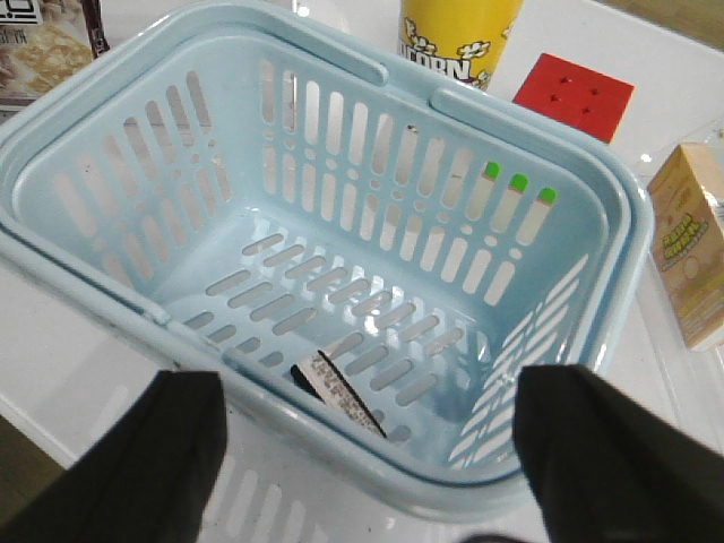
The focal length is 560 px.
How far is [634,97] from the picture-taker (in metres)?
0.635

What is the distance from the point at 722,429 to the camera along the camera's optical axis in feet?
1.401

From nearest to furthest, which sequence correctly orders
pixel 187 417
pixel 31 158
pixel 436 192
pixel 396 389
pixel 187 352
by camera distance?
1. pixel 187 417
2. pixel 187 352
3. pixel 31 158
4. pixel 436 192
5. pixel 396 389

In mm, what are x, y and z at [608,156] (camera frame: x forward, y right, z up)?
(311, 138, 56)

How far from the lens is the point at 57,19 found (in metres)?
0.487

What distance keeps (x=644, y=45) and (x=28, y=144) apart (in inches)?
27.27

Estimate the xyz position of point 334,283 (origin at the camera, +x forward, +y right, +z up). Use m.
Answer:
(0.463, -0.020, -0.021)

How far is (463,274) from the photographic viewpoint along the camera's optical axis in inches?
16.99

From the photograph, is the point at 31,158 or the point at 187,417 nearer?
the point at 187,417

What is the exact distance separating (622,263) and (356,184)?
204 mm

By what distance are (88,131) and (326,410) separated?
0.214 metres

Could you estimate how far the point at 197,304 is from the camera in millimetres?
441

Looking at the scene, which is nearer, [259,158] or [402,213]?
[402,213]

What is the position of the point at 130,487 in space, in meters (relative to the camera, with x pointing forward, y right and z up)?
(0.078, -0.032, -0.032)

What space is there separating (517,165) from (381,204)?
4.52 inches

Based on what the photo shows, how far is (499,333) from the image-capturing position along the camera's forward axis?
435mm

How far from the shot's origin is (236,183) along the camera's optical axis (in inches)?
18.32

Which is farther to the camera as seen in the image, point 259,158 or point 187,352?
point 259,158

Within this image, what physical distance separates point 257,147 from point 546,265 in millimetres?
238

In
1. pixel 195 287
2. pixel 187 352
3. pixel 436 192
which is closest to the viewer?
pixel 187 352

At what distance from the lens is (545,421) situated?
96 mm

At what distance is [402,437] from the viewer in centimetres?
39.5

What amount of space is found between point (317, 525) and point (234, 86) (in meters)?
0.304
